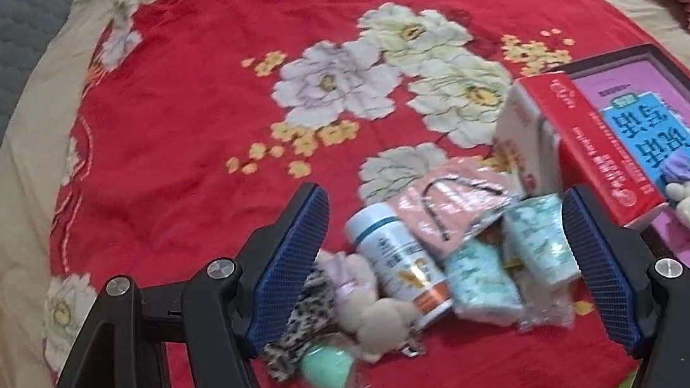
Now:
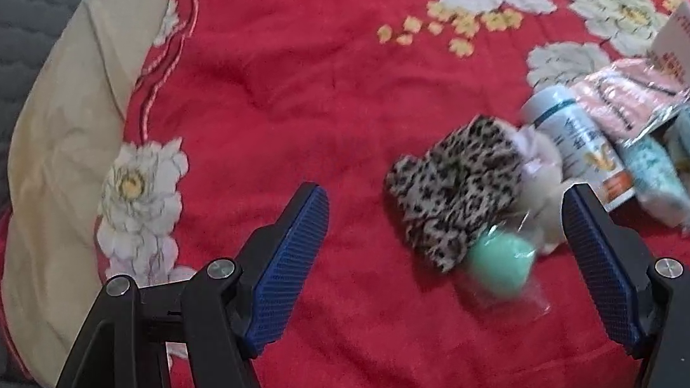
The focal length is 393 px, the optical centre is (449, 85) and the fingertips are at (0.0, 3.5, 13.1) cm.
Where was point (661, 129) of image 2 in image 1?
[488, 232]
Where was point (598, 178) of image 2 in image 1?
[410, 295]
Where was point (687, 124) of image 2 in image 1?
[511, 226]
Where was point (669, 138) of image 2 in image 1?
[502, 236]
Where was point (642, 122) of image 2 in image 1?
[462, 231]
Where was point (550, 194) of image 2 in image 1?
[363, 315]
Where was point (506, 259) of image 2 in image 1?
[326, 372]
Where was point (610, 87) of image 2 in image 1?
[433, 195]
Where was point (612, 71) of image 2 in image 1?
[442, 174]
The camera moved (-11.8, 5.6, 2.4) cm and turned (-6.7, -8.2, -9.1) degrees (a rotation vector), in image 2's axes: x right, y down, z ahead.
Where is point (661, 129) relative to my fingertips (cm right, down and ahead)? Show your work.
In image 1: (488, 232)
Lens distortion: too large to triangulate
Estimated depth ≈ 31.8 cm
Right of the camera ≈ 19.3 cm
Down from the camera ≈ 4.0 cm
Offset = (right, down, depth) − fingertips = (19.3, 4.0, 31.8) − (0.0, 3.5, 13.1) = (19.3, 0.5, 18.7) cm
Would the fingertips close on that exact spot? no
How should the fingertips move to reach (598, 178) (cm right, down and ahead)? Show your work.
In image 1: (410, 295)
Lens distortion: too large to triangulate
Estimated depth ≈ 26.3 cm
Right of the camera ≈ 10.7 cm
Down from the camera ≈ 6.7 cm
Offset = (right, down, depth) − fingertips = (10.7, 6.7, 26.3) − (0.0, 3.5, 13.1) = (10.7, 3.2, 13.2) cm
Would the fingertips close on that exact spot? no
